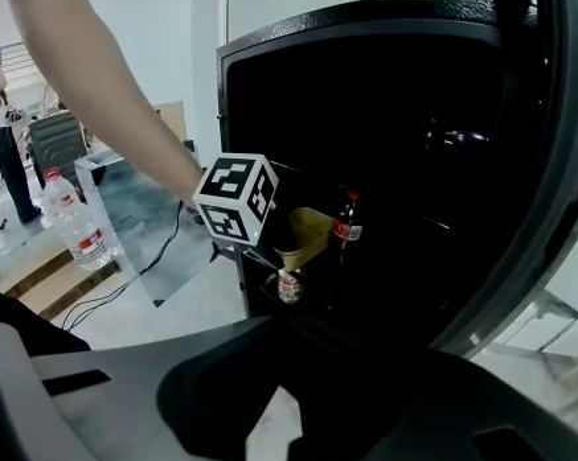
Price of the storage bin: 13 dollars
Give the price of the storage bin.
13 dollars
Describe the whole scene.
A bare arm reaches in from the upper left near a black-and-white patterned marker, in front of an open, dark cabinet-like space. A yellow container, a can and a bottle with a red cap and label are in or near the dark space. On the left are a clear plastic bottle, some cables and part of a person in a bright room.
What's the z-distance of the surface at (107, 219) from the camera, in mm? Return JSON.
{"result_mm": 677}
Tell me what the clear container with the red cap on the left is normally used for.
It is normally used for holding water or another drink.
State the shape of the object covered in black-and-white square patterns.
It is shaped like a cube.
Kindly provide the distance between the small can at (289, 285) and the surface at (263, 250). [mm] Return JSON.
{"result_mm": 167}
